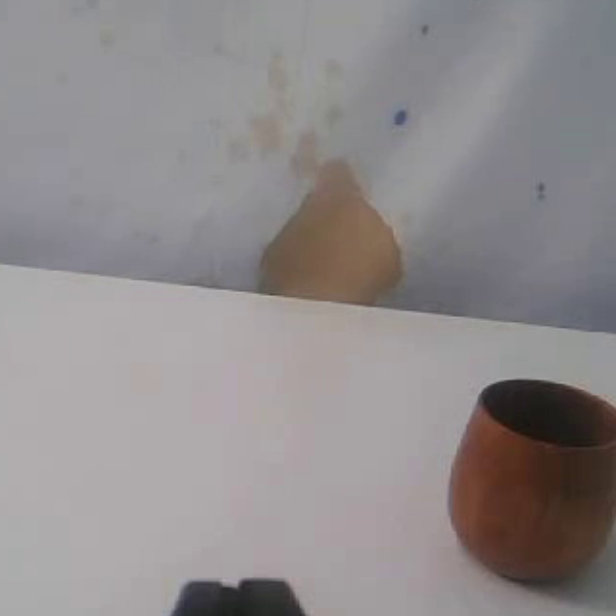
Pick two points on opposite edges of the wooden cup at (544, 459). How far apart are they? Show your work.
True span ≈ 8.1 cm
Edges: (506, 576), (569, 386)
Span in pixels = √((569 − 506)² + (576 − 386)²) = 200 px
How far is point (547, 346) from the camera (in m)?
0.591
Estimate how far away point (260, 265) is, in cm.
64.1
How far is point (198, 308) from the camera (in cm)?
59.8
